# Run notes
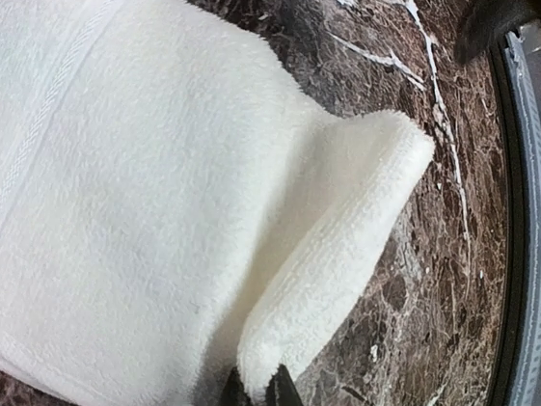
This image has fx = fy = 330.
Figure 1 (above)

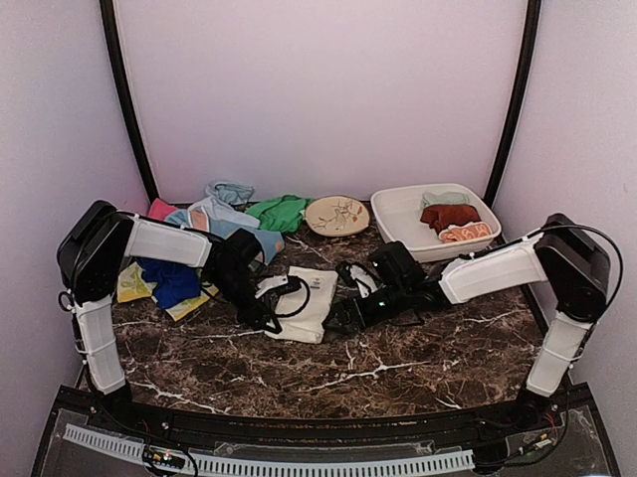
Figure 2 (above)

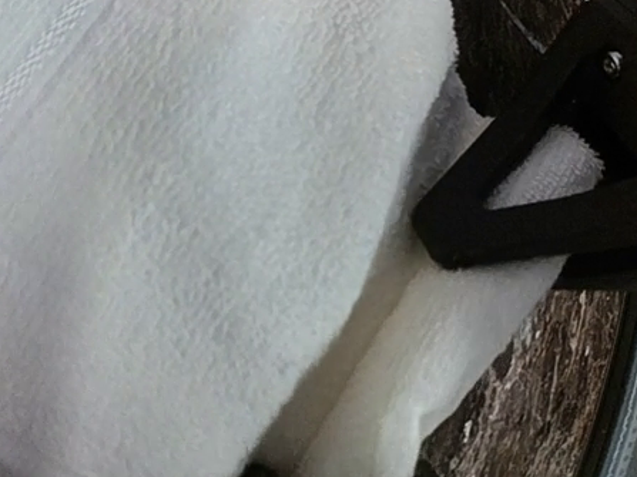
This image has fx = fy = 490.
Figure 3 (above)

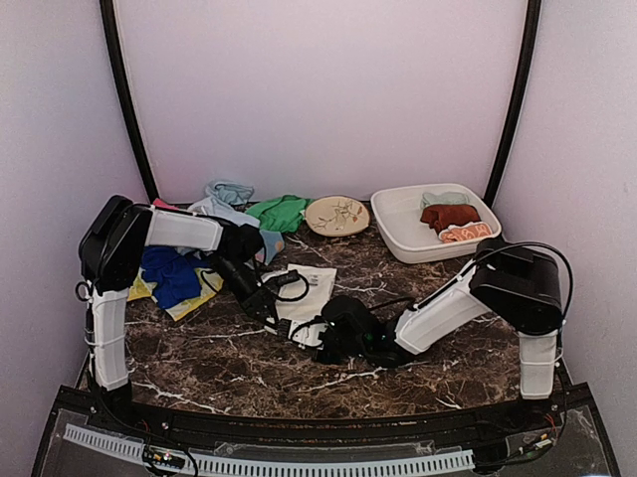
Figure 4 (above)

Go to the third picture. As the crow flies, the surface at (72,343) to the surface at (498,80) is 14.4cm.
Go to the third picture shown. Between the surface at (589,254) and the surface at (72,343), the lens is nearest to the surface at (72,343).
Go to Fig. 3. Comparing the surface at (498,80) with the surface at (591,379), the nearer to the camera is the surface at (498,80).
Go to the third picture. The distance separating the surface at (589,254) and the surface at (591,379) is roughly 15.9cm.
